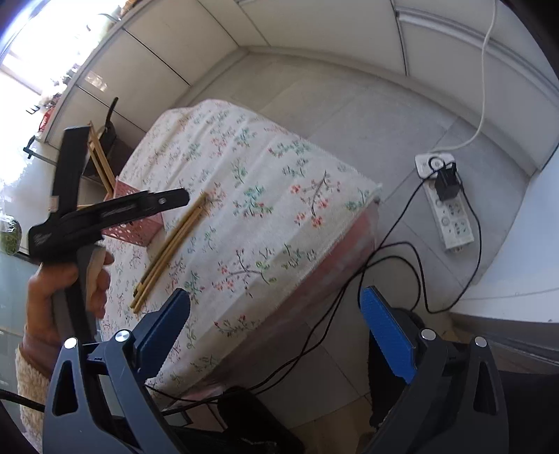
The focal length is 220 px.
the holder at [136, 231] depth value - 30.9 cm.
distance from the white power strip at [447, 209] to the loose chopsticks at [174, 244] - 49.4 cm.
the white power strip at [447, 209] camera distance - 32.5 cm.
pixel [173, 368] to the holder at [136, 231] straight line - 22.7 cm.
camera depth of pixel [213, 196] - 28.7 cm.
